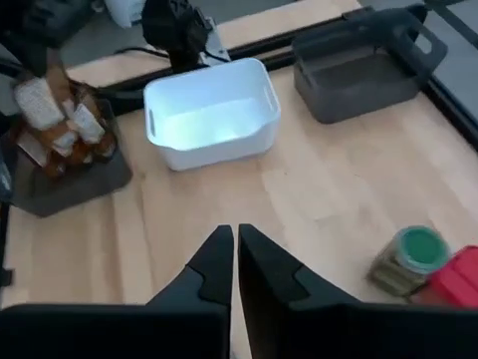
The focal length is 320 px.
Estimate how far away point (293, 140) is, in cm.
52.2
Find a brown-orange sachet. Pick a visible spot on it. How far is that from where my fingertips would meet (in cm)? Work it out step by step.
Where the fingertips would meet: at (233, 235), depth ≈ 10.9 cm
Brown-orange sachet: at (37, 100), depth ≈ 38.2 cm
Ahead = object depth - fingertip depth = 38.2 - 10.9 = 27.3 cm
Right of the fingertips ≈ -20.7 cm
Down from the fingertips ≈ -11.5 cm
Distance = √(ahead² + right² + down²) = √(27.3² + (-20.7)² + (-11.5)²) = 36.1 cm
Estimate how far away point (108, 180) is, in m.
0.501
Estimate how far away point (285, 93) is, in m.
0.577
